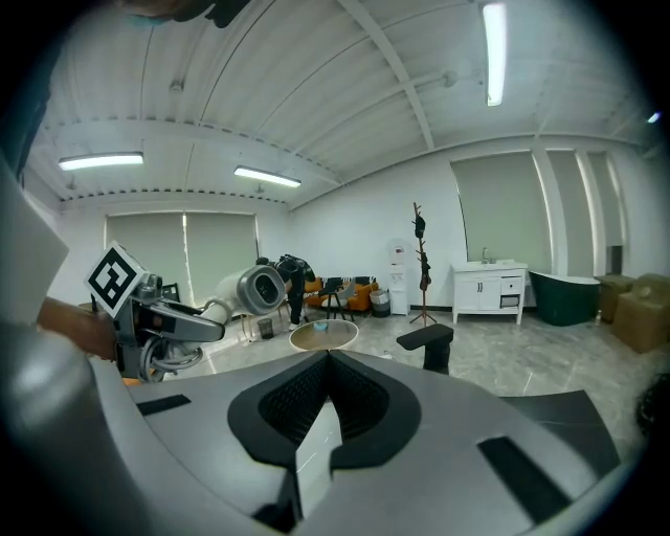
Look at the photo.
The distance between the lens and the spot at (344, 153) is 2.22 m.
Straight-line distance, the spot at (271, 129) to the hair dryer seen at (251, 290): 2.29 m.
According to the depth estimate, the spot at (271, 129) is 1.48 m from the camera.
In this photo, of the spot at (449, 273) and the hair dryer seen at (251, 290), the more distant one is the spot at (449, 273).
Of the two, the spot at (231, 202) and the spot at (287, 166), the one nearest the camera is the spot at (287, 166).
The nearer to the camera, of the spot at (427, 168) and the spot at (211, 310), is the spot at (211, 310).
